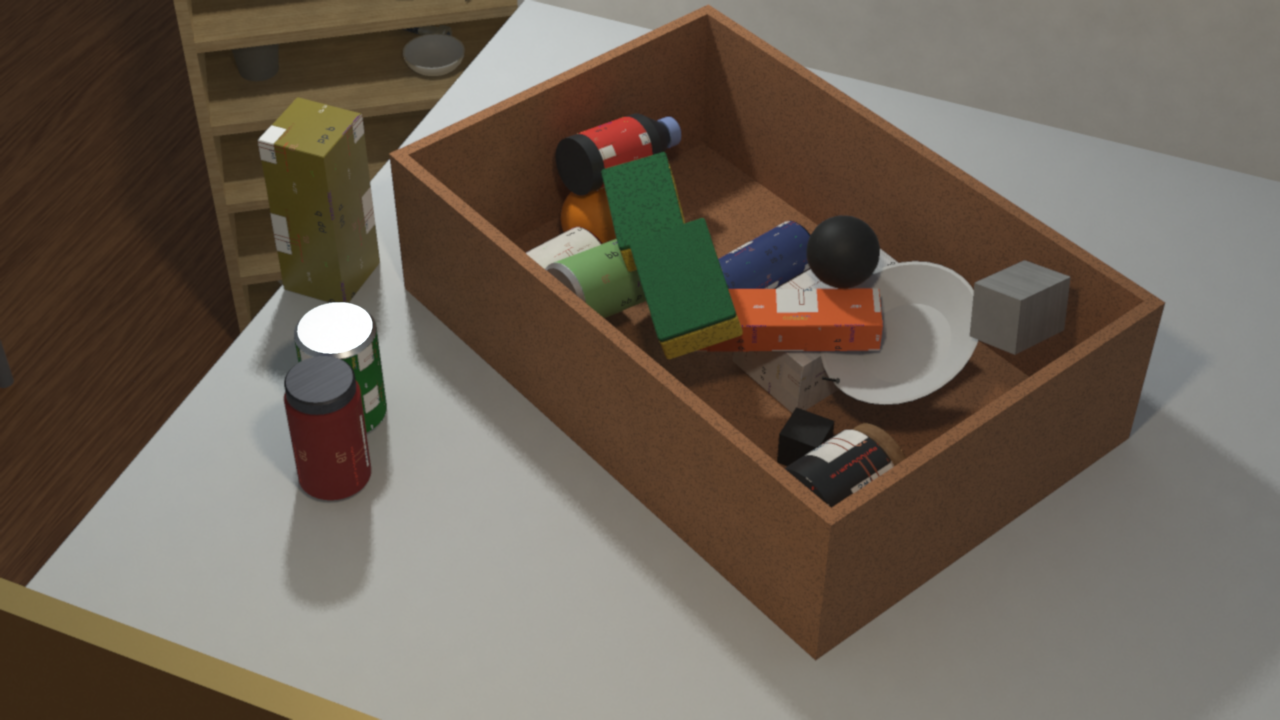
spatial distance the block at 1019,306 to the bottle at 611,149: 0.45 meters
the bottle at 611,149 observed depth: 1.82 meters
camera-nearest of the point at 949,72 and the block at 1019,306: the block at 1019,306
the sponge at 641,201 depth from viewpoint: 1.73 meters
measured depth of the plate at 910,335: 1.69 meters
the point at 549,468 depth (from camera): 1.69 meters
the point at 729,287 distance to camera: 1.80 meters
